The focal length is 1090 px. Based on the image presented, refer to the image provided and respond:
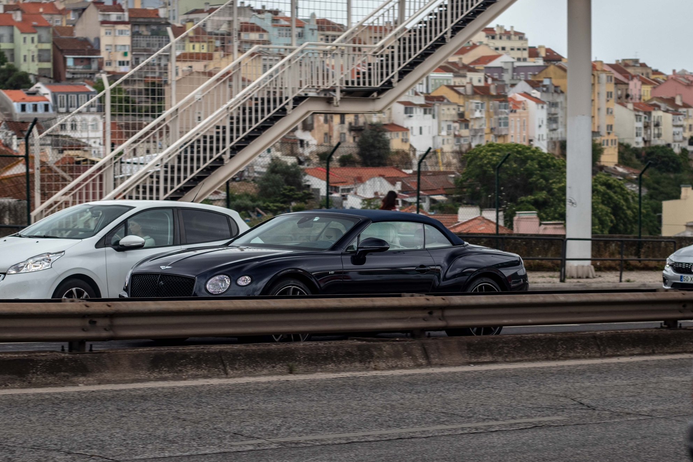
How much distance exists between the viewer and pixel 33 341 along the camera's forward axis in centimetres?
881

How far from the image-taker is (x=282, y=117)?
72.0 ft

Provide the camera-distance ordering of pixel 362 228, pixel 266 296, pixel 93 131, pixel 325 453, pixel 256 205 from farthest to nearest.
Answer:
pixel 256 205 → pixel 93 131 → pixel 362 228 → pixel 266 296 → pixel 325 453

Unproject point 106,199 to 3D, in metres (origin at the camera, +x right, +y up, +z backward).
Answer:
(-3.98, 0.52, -18.06)

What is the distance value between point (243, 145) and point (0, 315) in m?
13.2

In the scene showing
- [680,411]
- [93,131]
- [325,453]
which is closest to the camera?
[325,453]

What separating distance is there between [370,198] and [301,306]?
2079 centimetres

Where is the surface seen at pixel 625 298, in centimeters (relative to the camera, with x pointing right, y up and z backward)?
(302, -73, -1194)

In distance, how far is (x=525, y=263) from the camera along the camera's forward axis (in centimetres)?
2601

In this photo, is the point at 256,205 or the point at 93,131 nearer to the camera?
the point at 93,131

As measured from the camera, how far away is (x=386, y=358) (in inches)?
408

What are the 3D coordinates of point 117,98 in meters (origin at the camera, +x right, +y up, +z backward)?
(-4.60, 2.65, -21.80)

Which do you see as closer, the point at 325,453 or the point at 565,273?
the point at 325,453

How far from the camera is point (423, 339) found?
10.8 metres

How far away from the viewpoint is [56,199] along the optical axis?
2038 cm

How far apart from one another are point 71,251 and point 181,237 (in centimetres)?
152

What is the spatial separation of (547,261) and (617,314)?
15.1 meters

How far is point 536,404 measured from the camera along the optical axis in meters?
8.71

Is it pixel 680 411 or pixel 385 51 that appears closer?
pixel 680 411

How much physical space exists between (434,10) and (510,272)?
40.1 feet

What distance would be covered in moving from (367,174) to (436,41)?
45.6ft

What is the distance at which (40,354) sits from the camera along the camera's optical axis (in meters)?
8.96

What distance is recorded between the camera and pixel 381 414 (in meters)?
8.10
